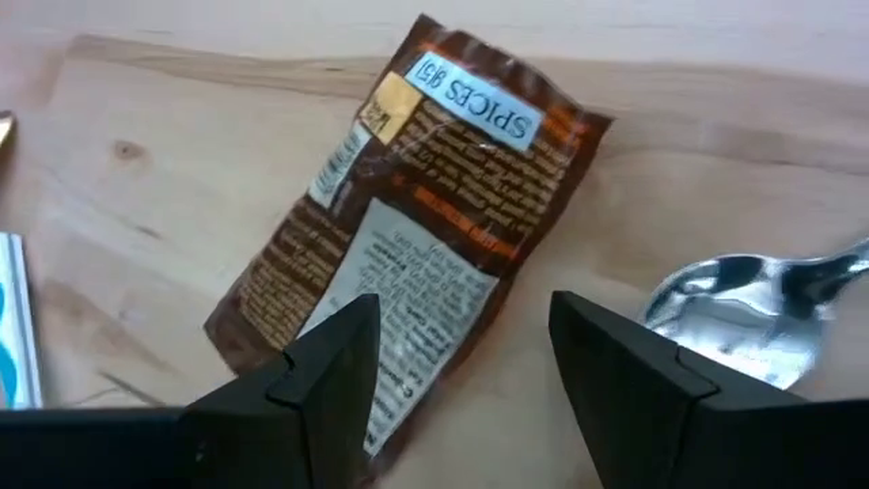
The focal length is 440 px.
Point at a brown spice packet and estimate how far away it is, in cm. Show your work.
Pixel: (409, 223)
Opposite edges: (319, 173), (504, 302)
Span in pixels = sqrt((504 - 319)^2 + (302 - 173)^2) = 226 px
Physical span: about 6.7 cm
Depth = focal length * physical span / span in pixels = 440 * 6.7 / 226 = 13.0 cm
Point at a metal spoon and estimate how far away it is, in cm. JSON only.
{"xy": [761, 306], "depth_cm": 9.9}
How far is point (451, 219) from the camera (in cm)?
11.7
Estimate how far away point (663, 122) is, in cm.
11.5
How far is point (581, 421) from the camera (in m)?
0.090
